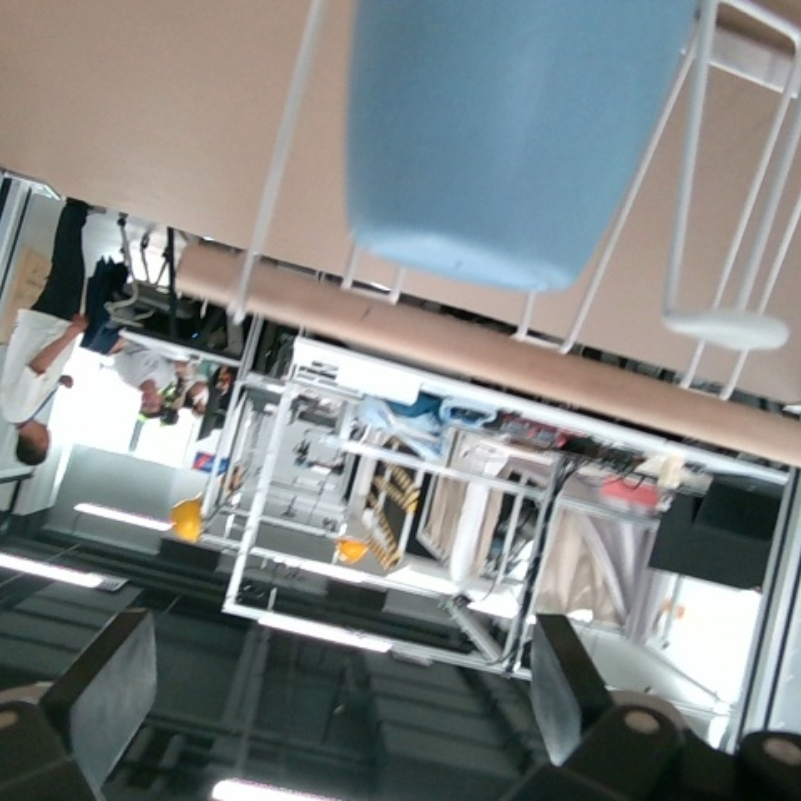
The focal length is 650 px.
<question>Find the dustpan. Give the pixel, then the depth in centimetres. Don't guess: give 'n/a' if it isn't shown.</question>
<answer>n/a</answer>
